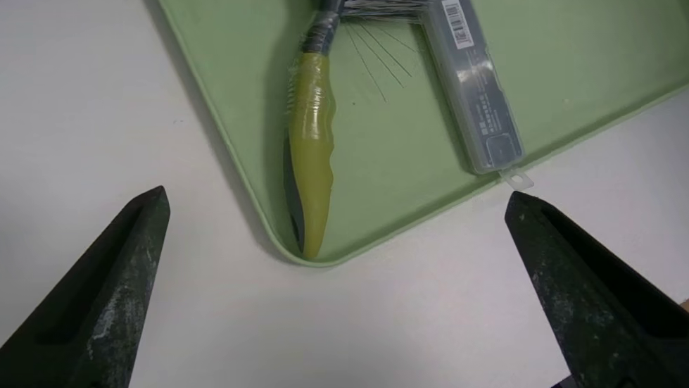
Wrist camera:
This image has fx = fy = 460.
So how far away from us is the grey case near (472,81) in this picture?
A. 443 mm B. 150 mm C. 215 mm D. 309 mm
D
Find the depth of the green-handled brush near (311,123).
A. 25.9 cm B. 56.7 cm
A
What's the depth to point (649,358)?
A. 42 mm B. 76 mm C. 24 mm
B
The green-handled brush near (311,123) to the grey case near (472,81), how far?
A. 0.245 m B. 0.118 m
B
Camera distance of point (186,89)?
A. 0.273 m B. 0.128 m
A
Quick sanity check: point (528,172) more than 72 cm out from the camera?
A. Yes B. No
B
